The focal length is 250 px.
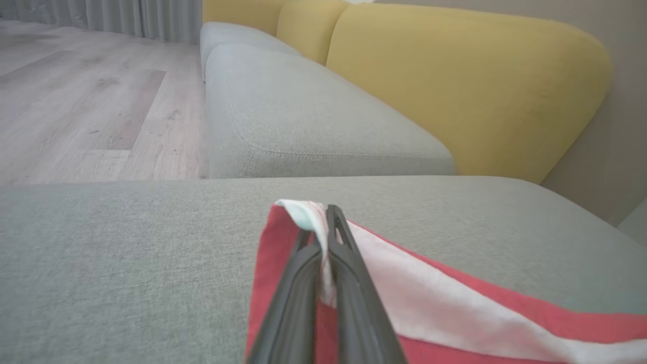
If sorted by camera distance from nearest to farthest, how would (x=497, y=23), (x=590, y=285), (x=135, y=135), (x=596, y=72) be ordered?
(x=590, y=285) < (x=596, y=72) < (x=497, y=23) < (x=135, y=135)

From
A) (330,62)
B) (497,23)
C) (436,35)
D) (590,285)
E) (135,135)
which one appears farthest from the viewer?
(330,62)

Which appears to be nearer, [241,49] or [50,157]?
[50,157]

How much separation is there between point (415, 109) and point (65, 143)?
1211 mm

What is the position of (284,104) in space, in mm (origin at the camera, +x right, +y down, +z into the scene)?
(-85, -192, 534)

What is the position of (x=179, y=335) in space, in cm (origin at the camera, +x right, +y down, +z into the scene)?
(-7.1, 7.0, 11.8)

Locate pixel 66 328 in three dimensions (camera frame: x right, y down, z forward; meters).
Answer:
(-0.122, 0.064, 0.109)

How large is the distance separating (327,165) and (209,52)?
117.4cm

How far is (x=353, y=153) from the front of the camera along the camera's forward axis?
47.7 cm

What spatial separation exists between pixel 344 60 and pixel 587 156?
1010mm

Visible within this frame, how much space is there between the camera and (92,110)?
1046 millimetres

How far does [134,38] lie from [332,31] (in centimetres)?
238.6

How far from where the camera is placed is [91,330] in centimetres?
11.1

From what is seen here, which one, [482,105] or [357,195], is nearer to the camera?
[357,195]

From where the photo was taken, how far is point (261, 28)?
7.200ft

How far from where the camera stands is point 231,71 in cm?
73.8

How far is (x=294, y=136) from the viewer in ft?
1.463

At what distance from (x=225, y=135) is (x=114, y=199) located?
30.2 centimetres

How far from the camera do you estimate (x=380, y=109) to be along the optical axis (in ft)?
2.293

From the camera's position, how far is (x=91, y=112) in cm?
103.0

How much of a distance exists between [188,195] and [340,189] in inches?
6.07

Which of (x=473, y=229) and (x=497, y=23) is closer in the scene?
(x=473, y=229)

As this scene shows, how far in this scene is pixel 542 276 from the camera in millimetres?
218
